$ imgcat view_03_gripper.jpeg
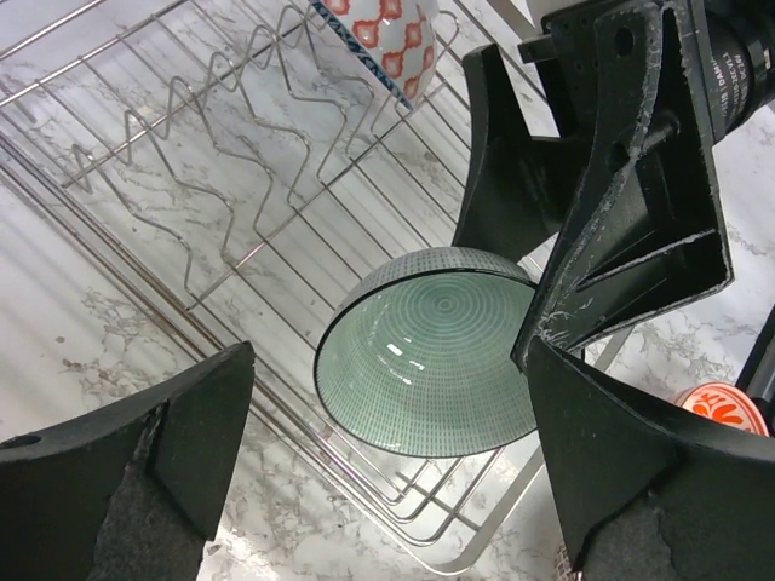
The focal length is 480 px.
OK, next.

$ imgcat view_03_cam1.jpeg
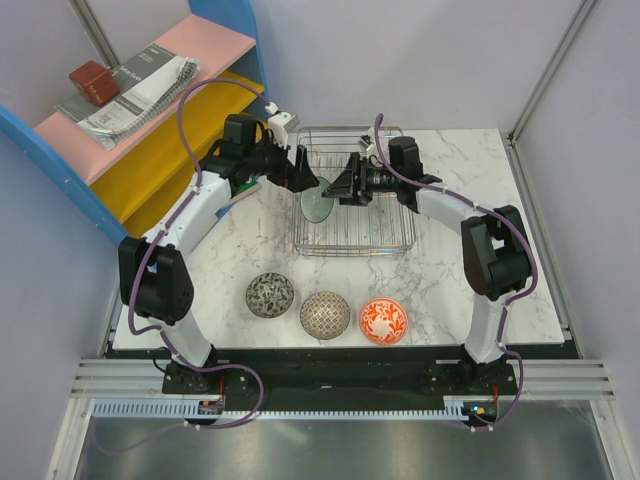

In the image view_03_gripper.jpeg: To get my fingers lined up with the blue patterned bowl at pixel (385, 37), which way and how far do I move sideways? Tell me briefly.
Maybe 0.3 centimeters left.
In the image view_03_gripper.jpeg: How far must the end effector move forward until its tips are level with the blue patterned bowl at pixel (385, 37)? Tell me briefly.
About 21.2 centimeters, forward only.
